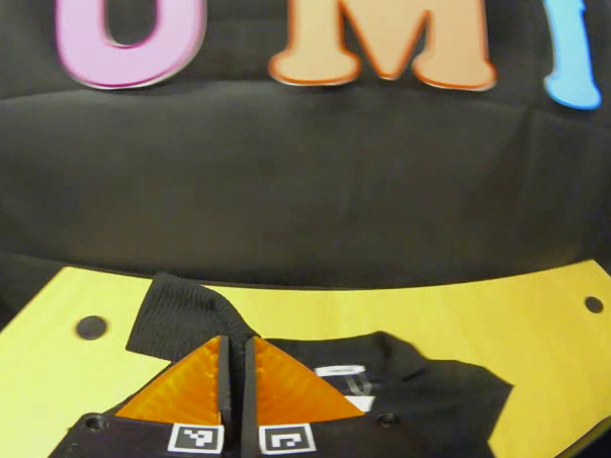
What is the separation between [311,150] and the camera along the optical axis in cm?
42.7

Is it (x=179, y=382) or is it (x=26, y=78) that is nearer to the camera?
(x=179, y=382)

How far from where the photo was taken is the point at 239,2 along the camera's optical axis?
312 millimetres

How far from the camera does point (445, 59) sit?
361mm

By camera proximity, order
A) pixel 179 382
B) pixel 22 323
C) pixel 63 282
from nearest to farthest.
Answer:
pixel 179 382
pixel 22 323
pixel 63 282

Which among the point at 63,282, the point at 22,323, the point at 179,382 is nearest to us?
the point at 179,382

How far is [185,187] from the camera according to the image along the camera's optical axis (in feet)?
1.43

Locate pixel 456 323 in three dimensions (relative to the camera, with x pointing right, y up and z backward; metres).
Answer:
(0.272, -0.193, -0.503)

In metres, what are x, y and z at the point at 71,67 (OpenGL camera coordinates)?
(-0.348, 0.275, -0.330)

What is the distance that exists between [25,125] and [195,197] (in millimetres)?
341

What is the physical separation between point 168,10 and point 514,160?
588 mm

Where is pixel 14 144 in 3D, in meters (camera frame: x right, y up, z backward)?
(-0.496, 0.152, -0.364)

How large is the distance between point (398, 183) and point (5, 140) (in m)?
0.68

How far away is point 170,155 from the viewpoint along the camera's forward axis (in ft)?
1.34

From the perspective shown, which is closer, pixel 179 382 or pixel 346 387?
pixel 179 382

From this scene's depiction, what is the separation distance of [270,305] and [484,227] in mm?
391

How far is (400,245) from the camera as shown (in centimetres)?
52.3

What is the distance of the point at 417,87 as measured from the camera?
386 mm

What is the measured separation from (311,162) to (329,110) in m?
0.09

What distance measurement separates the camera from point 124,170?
411 mm

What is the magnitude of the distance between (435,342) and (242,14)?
0.62 m

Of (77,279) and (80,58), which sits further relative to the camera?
(77,279)

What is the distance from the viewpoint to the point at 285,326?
450mm
